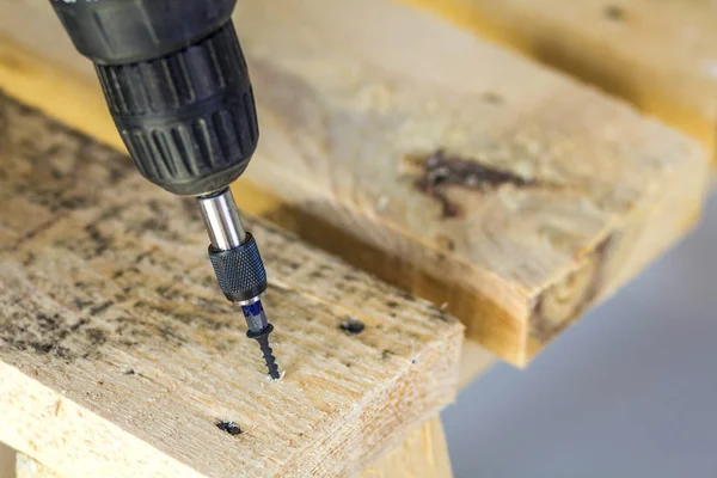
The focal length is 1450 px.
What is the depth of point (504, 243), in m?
0.50
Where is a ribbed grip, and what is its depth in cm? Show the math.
Pixel: (187, 114)
Endpoints: (161, 57), (219, 188)
Apparent size = √((219 - 161)² + (188 - 57)²) = 143 px
True size ≈ 3.9 cm
Depth = focal length × true size / apparent size = 1450 × 3.9 / 143 = 39.5 cm
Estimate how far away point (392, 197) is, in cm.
51.9
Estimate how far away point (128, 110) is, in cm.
39.6
